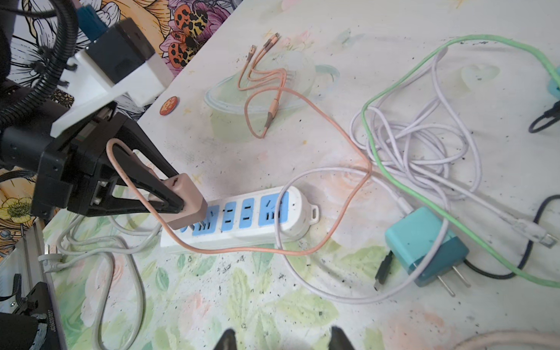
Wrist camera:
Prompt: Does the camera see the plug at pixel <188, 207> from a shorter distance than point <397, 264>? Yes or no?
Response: No

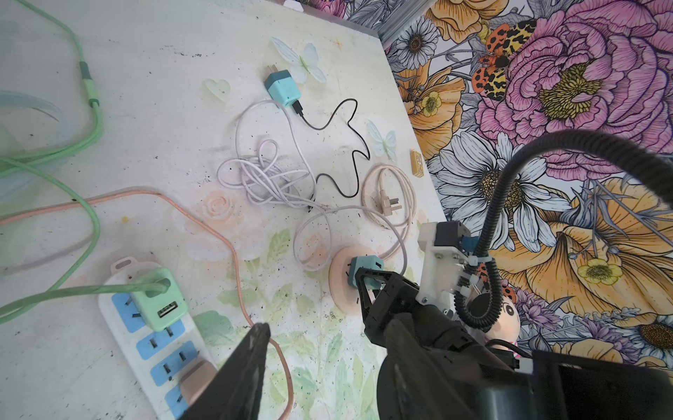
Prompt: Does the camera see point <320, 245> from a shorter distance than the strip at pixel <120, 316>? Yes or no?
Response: No

